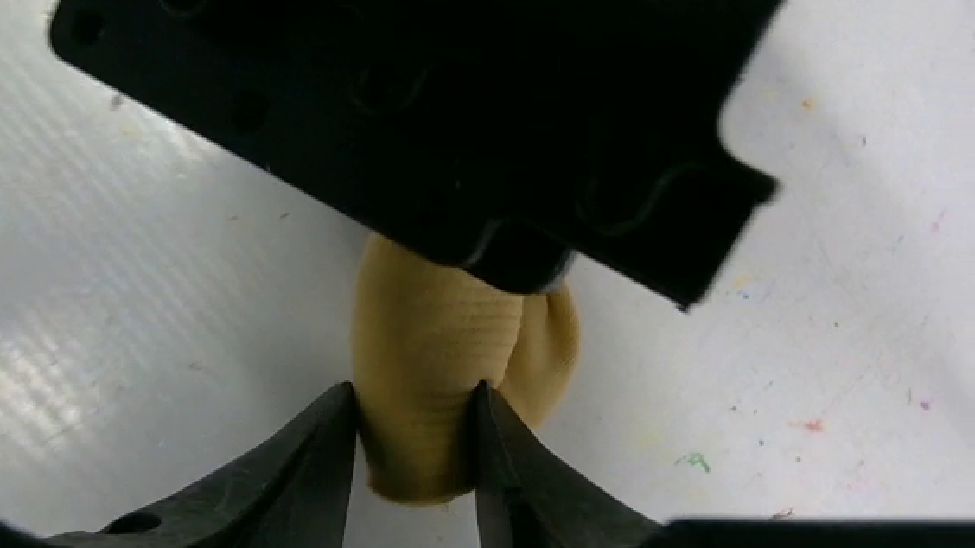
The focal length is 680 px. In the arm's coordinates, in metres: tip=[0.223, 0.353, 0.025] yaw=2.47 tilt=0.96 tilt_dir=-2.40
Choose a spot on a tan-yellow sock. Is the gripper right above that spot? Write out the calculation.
Tan-yellow sock: pixel (434, 332)
Going straight down, the gripper lands at: (411, 404)
Gap right in the image: about 0.002 m
Gap up in the image: about 0.015 m
Image right, in the arm's axes = (cos(yaw), sin(yaw)) = (cos(2.47), sin(2.47)) = (-0.783, 0.622)
Image up, in the arm's axes = (-sin(yaw), cos(yaw)) = (-0.622, -0.783)
Move = gap right * image right + gap up * image up = 0.002 * (-0.783, 0.622) + 0.015 * (-0.622, -0.783) = (-0.011, -0.011) m
New position = tip + move = (0.223, 0.353) + (-0.011, -0.011) = (0.212, 0.342) m
Distance to move = sqrt((-0.011)^2 + (-0.011)^2) = 0.016 m
Lined up (within 0.02 m)? 0.016 < 0.02, so yes
